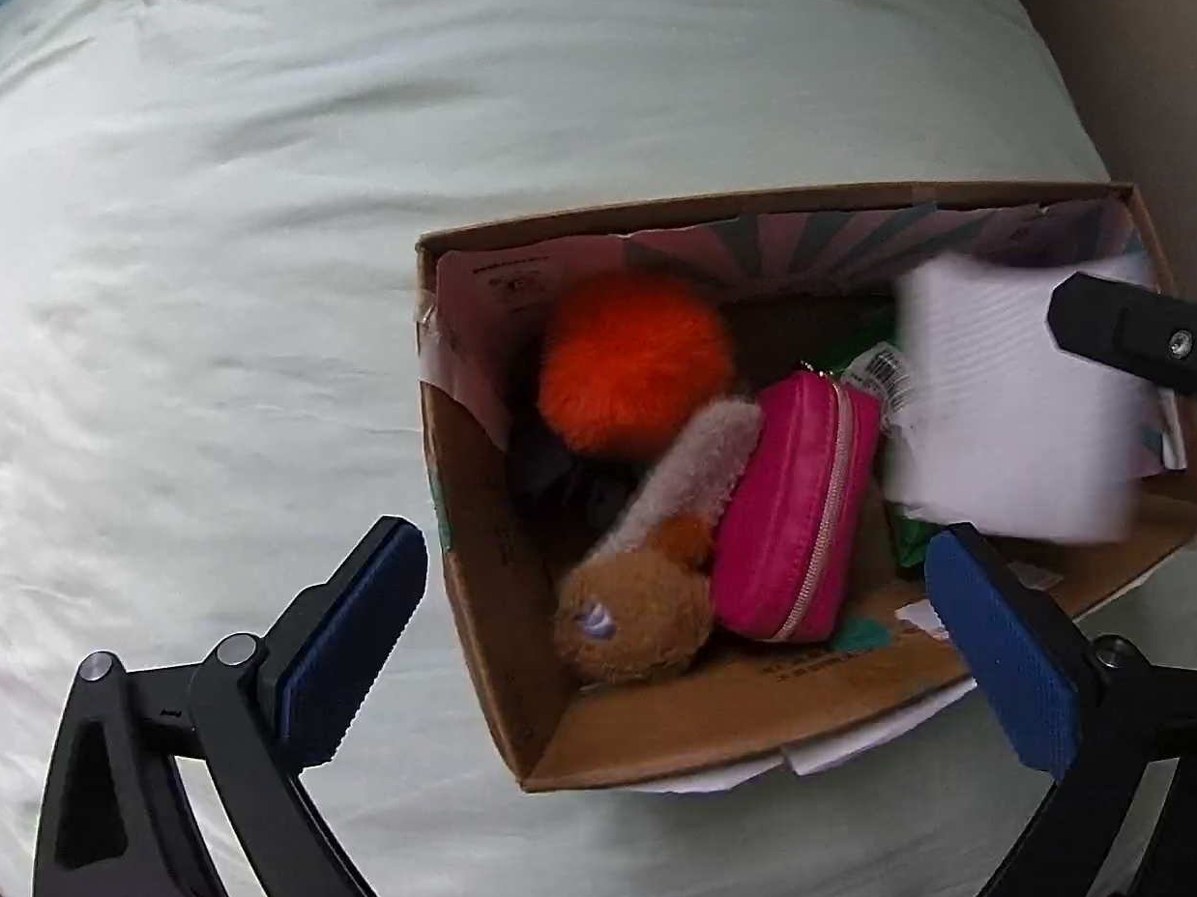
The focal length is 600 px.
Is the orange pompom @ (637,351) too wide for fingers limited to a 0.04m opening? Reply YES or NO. YES.
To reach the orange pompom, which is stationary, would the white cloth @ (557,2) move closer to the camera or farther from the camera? Closer.
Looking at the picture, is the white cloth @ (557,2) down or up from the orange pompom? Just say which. Up.
